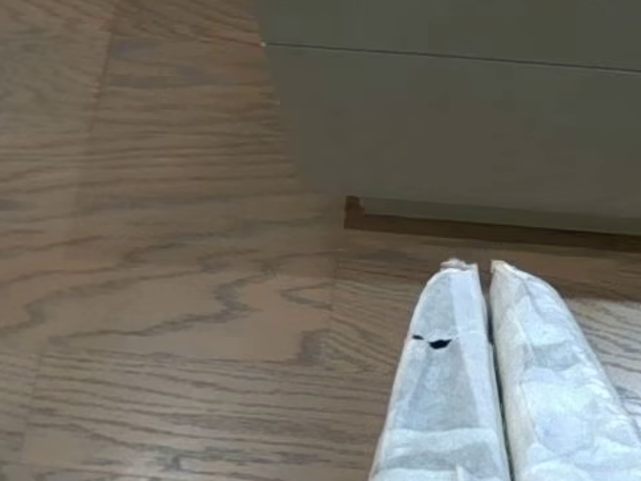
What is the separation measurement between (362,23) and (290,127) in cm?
17.3

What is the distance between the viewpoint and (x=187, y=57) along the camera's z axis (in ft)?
3.601

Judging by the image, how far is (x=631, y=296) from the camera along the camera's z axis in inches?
36.45

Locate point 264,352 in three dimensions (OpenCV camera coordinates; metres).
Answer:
(-0.058, 0.123, 0.942)

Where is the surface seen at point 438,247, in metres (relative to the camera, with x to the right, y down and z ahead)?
(0.133, 0.009, 0.966)

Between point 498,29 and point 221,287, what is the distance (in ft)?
1.577

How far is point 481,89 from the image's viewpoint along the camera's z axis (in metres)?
0.677

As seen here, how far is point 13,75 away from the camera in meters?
1.106

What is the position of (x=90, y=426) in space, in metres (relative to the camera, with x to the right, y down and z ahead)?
(-0.242, 0.199, 0.927)

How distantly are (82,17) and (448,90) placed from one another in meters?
0.610

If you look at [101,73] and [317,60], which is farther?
[101,73]

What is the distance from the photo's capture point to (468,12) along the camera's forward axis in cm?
59.2

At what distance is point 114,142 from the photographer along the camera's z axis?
1062 millimetres

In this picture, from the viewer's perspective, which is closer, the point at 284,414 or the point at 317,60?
the point at 317,60

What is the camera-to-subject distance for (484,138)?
0.749 m

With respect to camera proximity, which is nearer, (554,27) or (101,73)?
(554,27)

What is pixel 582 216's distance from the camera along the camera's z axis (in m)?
0.893

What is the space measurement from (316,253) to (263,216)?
76 mm

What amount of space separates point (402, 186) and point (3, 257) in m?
0.467

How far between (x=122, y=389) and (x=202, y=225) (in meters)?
0.205

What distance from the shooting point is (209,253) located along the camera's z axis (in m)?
0.994
